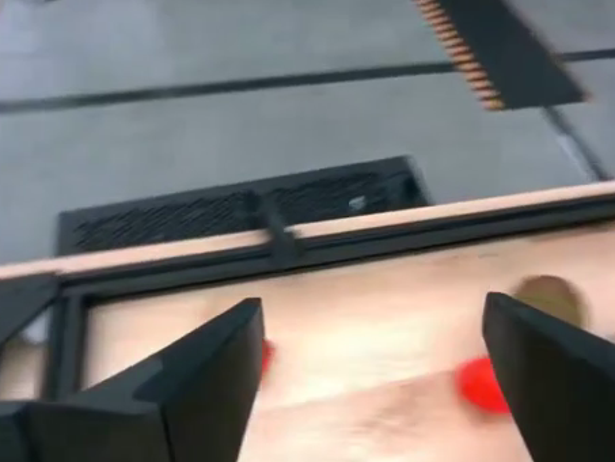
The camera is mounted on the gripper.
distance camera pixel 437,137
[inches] about 62.3 in
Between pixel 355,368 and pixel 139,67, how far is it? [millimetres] about 1811 mm
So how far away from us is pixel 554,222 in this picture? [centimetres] about 35.3 cm
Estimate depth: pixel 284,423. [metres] about 0.274 m
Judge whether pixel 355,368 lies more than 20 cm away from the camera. yes
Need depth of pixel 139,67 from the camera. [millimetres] about 1790 mm
